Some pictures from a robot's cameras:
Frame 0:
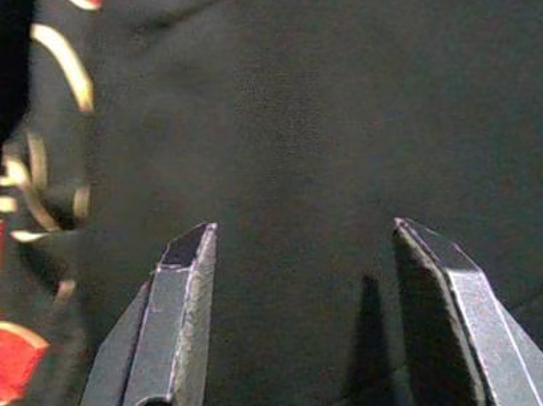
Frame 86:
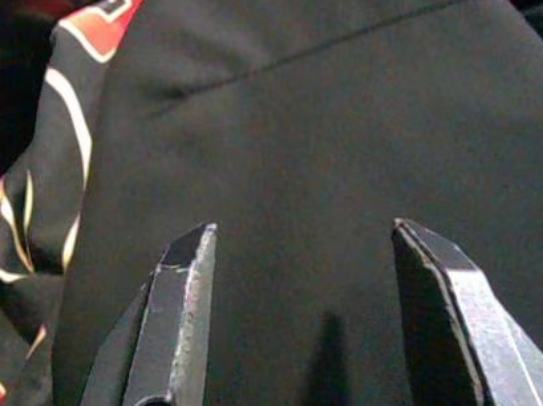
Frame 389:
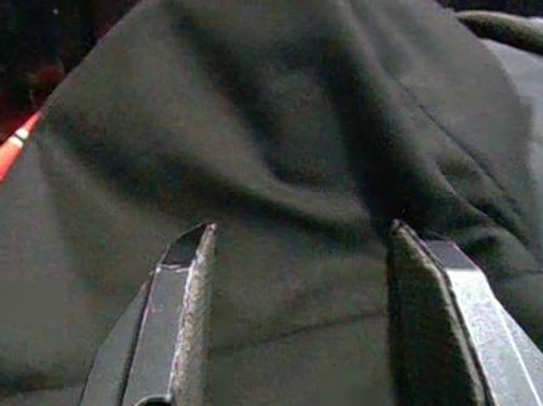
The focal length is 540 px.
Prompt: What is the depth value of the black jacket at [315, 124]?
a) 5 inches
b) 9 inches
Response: a

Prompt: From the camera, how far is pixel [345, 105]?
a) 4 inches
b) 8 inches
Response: a

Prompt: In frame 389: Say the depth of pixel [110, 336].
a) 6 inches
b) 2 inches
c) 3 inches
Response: c

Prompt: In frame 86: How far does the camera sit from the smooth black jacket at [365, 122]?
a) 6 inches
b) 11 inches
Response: a

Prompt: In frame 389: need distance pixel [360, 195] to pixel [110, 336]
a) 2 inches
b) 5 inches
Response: a

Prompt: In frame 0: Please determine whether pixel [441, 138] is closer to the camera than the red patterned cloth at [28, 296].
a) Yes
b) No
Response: a

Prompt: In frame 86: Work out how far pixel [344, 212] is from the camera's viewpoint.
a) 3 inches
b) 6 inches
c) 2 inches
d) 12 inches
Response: b

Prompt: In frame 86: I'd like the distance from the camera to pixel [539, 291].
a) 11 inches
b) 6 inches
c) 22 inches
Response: b

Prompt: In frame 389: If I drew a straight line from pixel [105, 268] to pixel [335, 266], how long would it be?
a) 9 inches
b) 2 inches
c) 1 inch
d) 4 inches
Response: b

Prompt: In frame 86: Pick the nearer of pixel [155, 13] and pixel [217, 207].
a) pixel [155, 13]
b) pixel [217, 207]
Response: b

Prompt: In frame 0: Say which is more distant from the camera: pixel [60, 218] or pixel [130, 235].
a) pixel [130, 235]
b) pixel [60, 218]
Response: b

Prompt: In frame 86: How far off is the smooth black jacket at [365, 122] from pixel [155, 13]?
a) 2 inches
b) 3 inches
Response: b

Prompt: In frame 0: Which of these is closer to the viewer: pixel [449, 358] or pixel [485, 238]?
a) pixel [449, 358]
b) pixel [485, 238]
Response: a

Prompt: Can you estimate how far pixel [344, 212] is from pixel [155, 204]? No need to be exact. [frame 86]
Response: 2 inches

